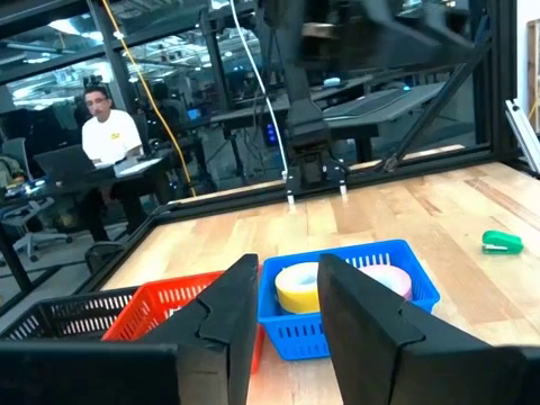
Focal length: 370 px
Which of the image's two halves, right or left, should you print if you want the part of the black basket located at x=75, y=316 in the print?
left
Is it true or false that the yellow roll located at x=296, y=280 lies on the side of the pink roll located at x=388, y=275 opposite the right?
true
